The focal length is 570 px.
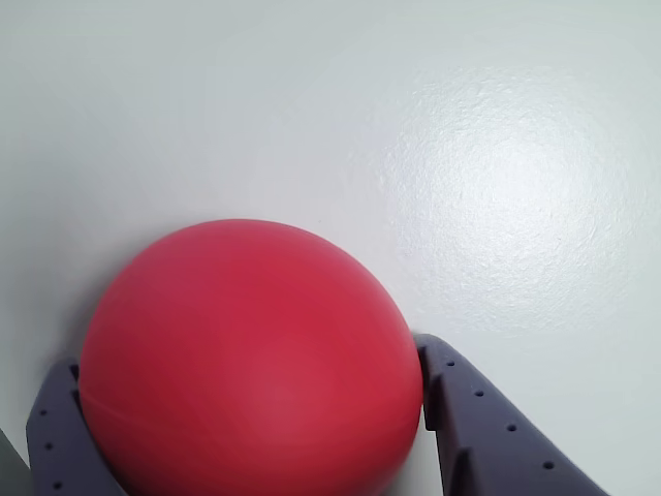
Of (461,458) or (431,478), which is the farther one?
(431,478)

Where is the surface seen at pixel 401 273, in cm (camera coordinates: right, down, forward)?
(0.7, 0.6, 12.8)

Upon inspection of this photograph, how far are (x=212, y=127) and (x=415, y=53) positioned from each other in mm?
51

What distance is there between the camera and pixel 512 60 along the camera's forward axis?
0.129 metres

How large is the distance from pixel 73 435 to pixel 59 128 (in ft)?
0.276

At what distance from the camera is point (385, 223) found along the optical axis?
128 millimetres

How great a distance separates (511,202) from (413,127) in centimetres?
2.8

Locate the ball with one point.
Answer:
(249, 363)

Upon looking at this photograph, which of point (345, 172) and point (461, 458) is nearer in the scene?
point (461, 458)

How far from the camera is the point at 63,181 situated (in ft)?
0.414

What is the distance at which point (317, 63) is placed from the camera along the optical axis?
0.128 m

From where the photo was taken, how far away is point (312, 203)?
0.127m

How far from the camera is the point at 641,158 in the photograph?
0.422 feet

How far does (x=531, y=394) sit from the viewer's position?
0.418 feet

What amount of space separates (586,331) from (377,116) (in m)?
0.072

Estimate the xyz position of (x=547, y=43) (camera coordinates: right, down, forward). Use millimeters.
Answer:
(44, -51, 129)

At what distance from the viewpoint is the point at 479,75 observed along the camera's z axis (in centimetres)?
12.9
